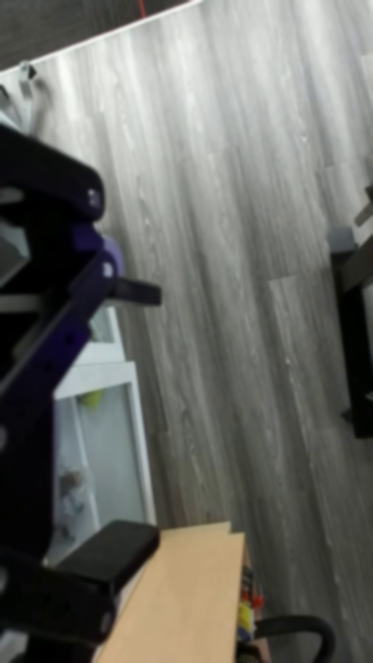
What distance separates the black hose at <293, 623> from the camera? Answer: 1.21 metres.
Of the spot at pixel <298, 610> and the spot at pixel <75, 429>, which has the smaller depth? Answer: The spot at pixel <75, 429>.
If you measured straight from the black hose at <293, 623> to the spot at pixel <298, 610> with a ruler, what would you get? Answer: 0.19 metres.
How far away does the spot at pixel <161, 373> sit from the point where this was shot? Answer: 1.50 metres.
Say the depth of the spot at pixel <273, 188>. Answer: 1.44 metres.
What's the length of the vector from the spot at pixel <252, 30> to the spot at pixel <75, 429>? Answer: 1.50 metres.
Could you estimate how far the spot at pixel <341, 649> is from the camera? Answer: 1.34 metres.
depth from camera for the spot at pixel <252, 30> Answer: 1.47 metres.
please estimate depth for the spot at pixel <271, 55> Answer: 1.46 metres.
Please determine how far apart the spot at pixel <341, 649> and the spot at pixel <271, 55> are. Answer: 2.07 metres.
